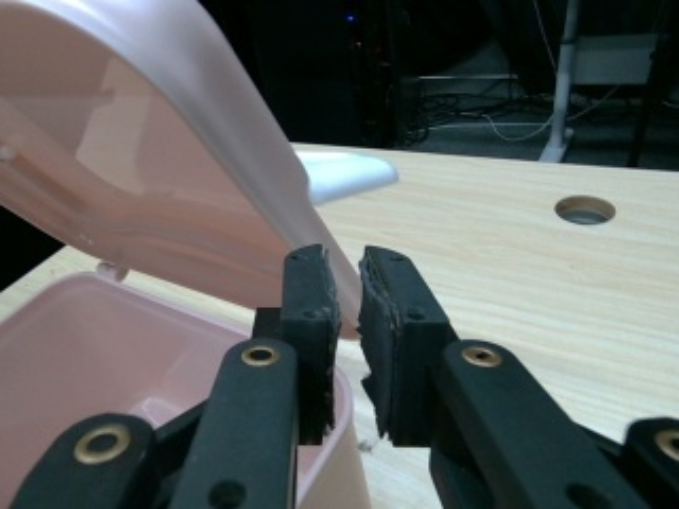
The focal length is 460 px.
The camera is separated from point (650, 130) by 173 cm.
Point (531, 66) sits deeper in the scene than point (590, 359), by 162 cm.
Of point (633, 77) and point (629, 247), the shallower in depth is point (629, 247).
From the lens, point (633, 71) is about 145 cm away.
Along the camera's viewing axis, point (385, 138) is 200 cm out.
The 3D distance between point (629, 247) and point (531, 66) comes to 181 cm.
